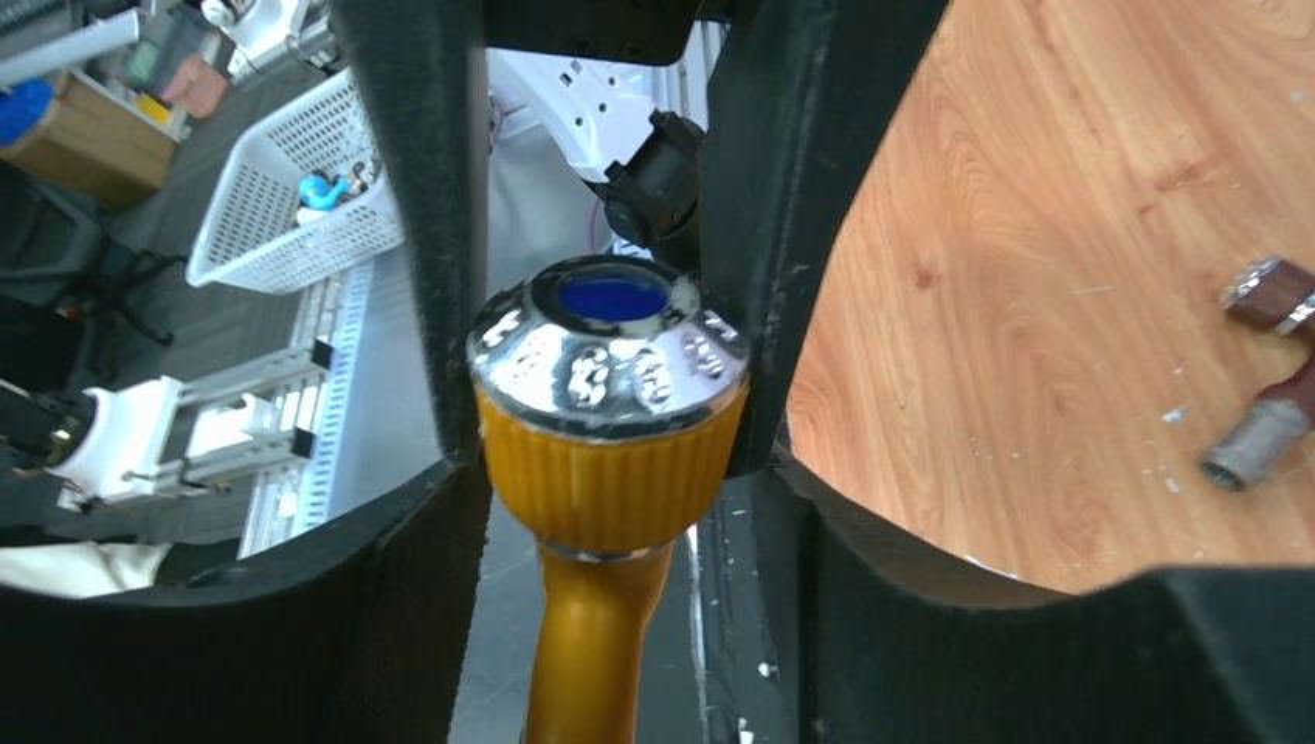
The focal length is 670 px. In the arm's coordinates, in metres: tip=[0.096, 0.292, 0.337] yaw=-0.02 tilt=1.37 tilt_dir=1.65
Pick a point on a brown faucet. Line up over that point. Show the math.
Brown faucet: pixel (1267, 301)
Where the gripper would land: (867, 621)
Error right in the image ≈ 0.239 m
Error up in the image ≈ 0.147 m
Image right, in the arm's axes = (cos(yaw), sin(yaw)) = (cos(-0.02), sin(-0.02)) = (1.000, -0.020)
Image up, in the arm's axes = (-sin(yaw), cos(yaw)) = (0.020, 1.000)
Move = error right · image right + error up · image up = 0.239 · (1.000, -0.020) + 0.147 · (0.020, 1.000) = (0.242, 0.142) m
Target = tip + move = (0.096, 0.292) + (0.242, 0.142) = (0.338, 0.434) m
Length of the move = √(0.242² + 0.142²) = 0.281 m
Lined up before moving (within 0.02 m)? 0.281 ≥ 0.02, so no
